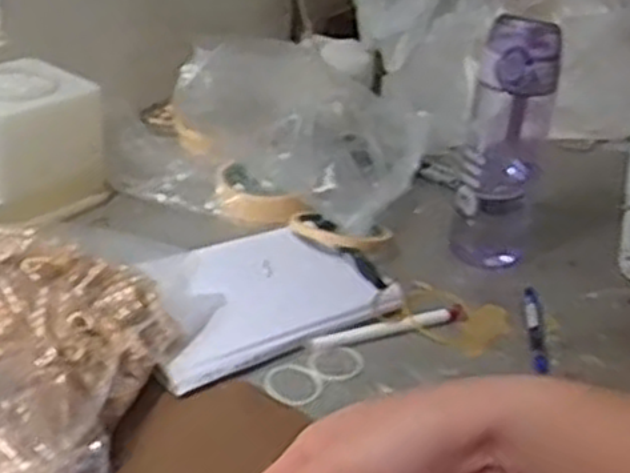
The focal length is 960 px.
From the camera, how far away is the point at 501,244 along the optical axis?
2.961ft

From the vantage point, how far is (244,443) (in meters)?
0.62

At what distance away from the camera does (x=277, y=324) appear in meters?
0.74

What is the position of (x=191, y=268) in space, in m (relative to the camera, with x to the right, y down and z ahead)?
(-0.096, 0.025, 0.756)

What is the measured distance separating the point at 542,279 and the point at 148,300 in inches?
14.10

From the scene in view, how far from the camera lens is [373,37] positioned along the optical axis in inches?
45.43

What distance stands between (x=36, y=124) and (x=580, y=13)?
75.9cm

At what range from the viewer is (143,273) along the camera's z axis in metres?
0.70

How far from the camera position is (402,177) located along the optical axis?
92.9 cm

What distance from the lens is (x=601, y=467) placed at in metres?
0.40

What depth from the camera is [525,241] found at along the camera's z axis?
91.2 cm

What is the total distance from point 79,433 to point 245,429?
110 mm

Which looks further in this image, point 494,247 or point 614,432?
point 494,247

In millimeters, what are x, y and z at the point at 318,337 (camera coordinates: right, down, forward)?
(3, 76, 734)

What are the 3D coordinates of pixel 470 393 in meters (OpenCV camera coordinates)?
(0.065, 0.065, 0.400)

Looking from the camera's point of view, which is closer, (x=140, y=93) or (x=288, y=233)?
(x=288, y=233)

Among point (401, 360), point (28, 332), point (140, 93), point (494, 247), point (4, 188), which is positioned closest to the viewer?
point (28, 332)

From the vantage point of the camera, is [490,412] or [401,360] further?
[401,360]

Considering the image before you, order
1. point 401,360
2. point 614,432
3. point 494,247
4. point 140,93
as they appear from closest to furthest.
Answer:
point 614,432 → point 401,360 → point 494,247 → point 140,93

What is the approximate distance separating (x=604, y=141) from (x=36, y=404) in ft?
2.56

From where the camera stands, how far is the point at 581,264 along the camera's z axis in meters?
0.87

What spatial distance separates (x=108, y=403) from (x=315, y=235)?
27.4 cm

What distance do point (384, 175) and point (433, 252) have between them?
0.09m
